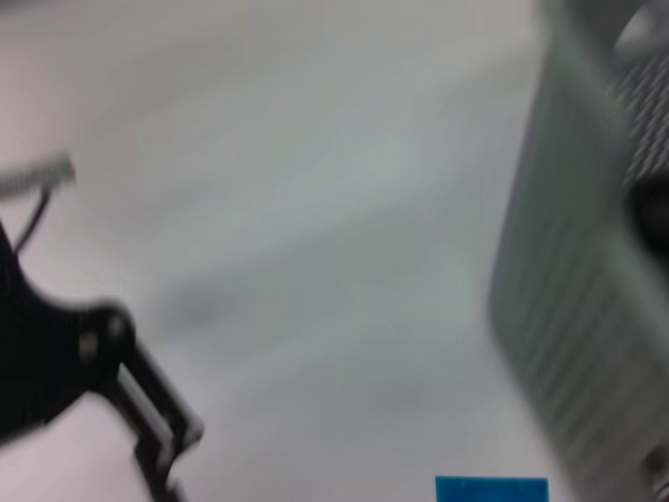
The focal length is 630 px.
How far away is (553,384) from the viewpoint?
0.280 meters

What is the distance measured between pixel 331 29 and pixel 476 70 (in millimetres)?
126

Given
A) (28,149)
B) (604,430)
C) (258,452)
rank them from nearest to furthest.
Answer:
1. (604,430)
2. (258,452)
3. (28,149)

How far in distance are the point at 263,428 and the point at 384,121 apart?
0.242 m

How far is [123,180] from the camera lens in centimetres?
45.7

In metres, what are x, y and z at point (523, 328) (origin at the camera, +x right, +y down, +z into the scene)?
(0.084, 0.034, 0.292)

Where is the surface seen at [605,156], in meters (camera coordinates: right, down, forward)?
(0.079, -0.029, 0.190)

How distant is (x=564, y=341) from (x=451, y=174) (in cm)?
21.0

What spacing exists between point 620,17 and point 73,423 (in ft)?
1.133

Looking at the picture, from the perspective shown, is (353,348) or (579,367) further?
(353,348)

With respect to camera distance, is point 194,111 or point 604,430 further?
point 194,111

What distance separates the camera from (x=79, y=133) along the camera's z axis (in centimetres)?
48.4

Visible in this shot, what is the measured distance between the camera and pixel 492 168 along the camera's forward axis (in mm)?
445

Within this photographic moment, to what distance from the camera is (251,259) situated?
414 mm

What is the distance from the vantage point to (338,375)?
368mm

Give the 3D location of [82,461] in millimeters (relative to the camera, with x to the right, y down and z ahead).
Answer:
(-142, 113, 350)

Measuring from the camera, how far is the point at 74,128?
1.600 ft

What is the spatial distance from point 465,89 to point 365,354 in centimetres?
23.1

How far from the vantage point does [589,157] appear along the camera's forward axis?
0.647 ft

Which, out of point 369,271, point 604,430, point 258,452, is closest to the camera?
point 604,430

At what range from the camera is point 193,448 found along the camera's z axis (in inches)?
13.75

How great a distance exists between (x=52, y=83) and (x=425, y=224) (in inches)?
12.81

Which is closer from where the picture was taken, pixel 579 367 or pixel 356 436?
pixel 579 367
